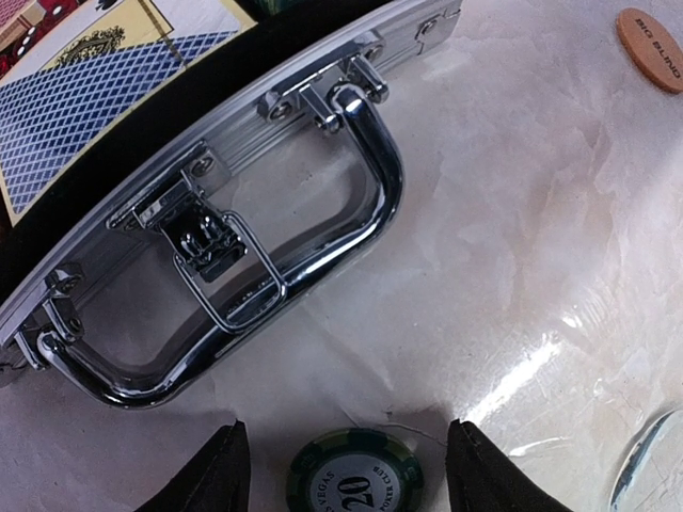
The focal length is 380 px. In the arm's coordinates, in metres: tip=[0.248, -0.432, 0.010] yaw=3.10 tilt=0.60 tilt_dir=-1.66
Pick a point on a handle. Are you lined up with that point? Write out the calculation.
Handle: pixel (112, 384)
Where the gripper would land, going straight down: (347, 441)
Gap right in the picture ≈ -0.062 m
Gap up in the picture ≈ 0.015 m
Picture right, in the arm's axes = (cos(yaw), sin(yaw)) = (cos(3.10), sin(3.10)) = (-0.999, 0.042)
Picture up, in the arm's axes = (-sin(yaw), cos(yaw)) = (-0.042, -0.999)
Move = gap right * picture right + gap up * picture up = -0.062 * (-0.999, 0.042) + 0.015 * (-0.042, -0.999) = (0.061, -0.018) m
Goal = tip + move = (0.248, -0.432) + (0.061, -0.018) = (0.309, -0.450) m
Distance to move = sqrt(0.061^2 + (-0.018)^2) = 0.064 m
Lined up (within 0.02 m)? 0.064 >= 0.02, so no
